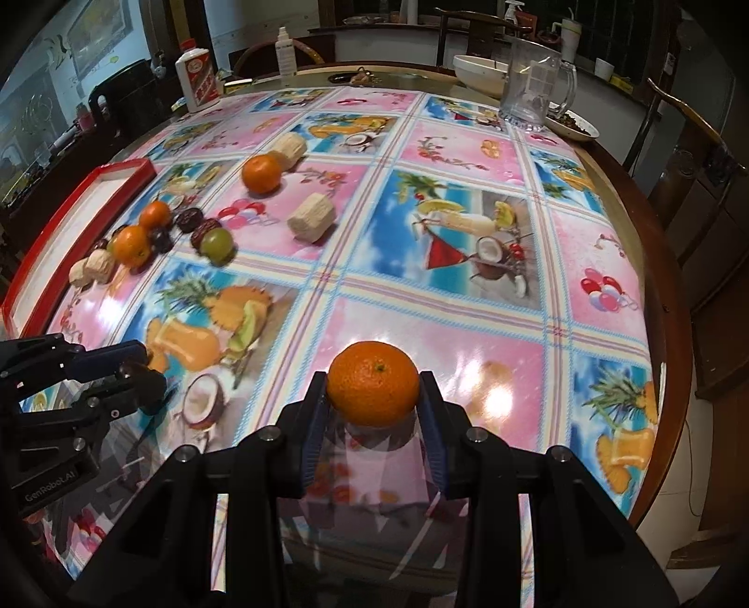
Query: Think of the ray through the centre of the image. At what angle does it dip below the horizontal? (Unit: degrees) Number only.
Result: 58
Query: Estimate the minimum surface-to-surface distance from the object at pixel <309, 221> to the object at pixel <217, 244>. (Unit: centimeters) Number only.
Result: 4
